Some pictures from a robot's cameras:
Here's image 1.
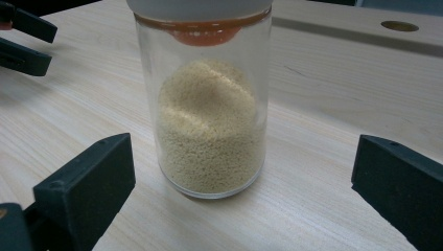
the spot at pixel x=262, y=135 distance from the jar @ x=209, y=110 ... 2.1 inches.
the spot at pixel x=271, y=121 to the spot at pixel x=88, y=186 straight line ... 7.9 inches.
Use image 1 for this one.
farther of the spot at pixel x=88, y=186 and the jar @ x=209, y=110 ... The jar @ x=209, y=110.
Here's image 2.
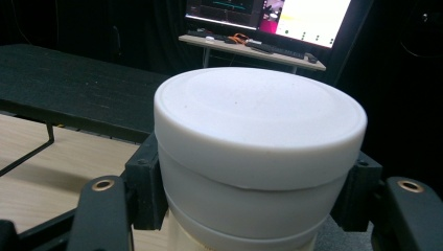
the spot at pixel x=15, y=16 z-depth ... 48.5 inches.
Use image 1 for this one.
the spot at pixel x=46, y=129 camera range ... 9.2 inches.
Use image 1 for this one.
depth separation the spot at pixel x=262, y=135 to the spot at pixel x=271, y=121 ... 2.9 inches.
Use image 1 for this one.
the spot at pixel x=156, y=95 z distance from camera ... 5.5 inches.
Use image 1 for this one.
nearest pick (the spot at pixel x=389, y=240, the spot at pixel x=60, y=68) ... The spot at pixel x=389, y=240.
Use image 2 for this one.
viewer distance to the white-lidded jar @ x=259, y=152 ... 1.9 inches.
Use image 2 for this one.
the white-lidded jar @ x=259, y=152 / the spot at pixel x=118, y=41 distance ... 68.8 inches.
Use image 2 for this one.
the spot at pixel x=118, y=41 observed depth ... 60.6 inches.
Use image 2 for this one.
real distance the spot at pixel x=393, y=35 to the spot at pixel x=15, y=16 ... 76.0 inches.
